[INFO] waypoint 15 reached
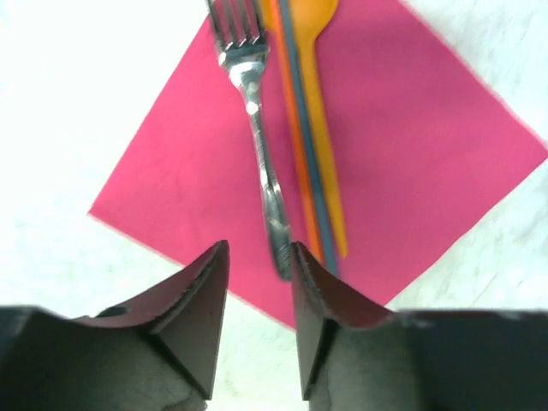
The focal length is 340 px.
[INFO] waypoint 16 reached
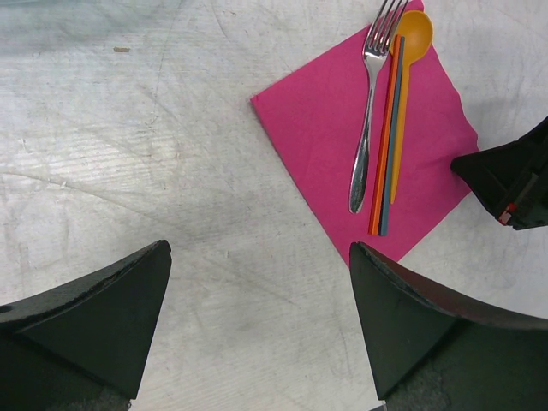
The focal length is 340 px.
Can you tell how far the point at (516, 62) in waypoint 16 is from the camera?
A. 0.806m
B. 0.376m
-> B. 0.376m
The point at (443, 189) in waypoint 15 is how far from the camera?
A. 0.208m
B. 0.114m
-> A. 0.208m
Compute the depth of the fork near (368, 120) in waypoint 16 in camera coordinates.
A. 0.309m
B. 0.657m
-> A. 0.309m
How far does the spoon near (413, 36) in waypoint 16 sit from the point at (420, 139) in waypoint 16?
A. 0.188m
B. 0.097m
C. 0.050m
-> B. 0.097m
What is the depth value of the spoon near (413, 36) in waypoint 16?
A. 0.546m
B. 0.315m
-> B. 0.315m
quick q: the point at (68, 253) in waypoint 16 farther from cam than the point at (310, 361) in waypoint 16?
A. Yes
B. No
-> B. No
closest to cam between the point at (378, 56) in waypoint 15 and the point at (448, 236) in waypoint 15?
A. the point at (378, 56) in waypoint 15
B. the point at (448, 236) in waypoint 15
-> A. the point at (378, 56) in waypoint 15
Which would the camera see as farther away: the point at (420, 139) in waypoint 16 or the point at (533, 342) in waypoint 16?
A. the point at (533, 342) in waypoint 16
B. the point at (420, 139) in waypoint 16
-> B. the point at (420, 139) in waypoint 16
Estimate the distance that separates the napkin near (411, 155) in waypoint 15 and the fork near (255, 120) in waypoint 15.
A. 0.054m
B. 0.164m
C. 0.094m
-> C. 0.094m
